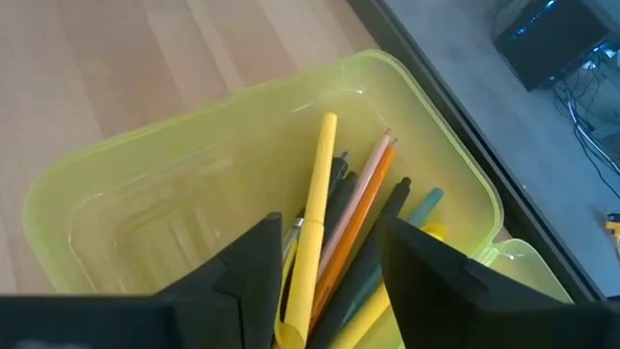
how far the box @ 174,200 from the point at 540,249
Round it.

approximately 0.25 m

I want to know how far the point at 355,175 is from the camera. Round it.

approximately 0.21 m

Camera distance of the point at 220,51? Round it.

approximately 0.23 m

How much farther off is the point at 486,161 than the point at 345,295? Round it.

approximately 0.09 m

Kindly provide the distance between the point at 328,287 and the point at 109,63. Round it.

approximately 0.18 m

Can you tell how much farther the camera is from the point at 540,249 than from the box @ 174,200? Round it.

approximately 0.08 m

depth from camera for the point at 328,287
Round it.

approximately 0.18 m

